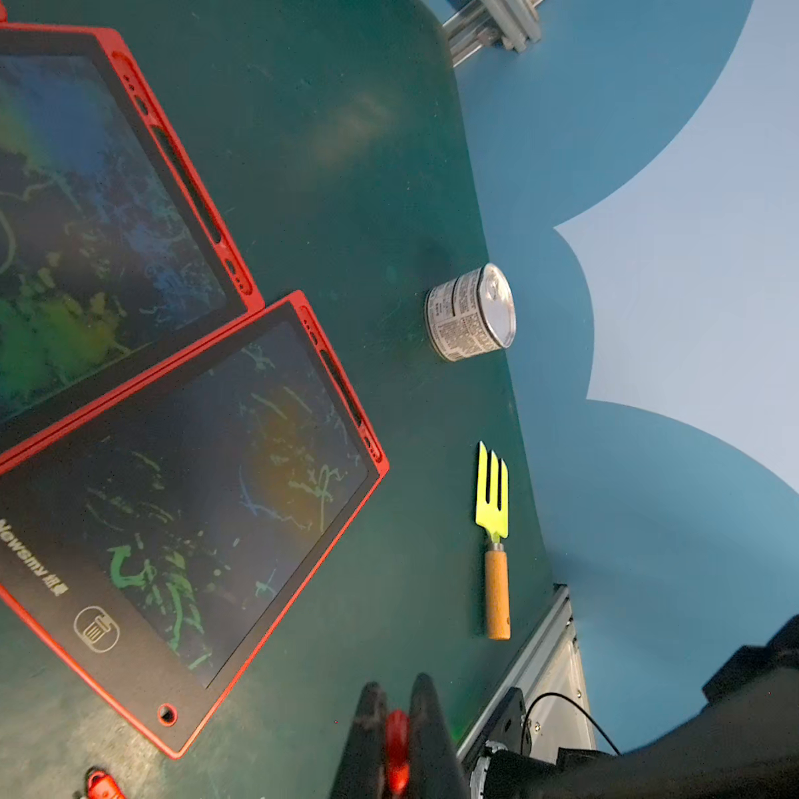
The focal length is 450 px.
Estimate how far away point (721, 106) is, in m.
0.445
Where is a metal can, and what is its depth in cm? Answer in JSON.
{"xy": [471, 320], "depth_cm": 39.7}
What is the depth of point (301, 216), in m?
0.312
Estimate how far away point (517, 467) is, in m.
0.552
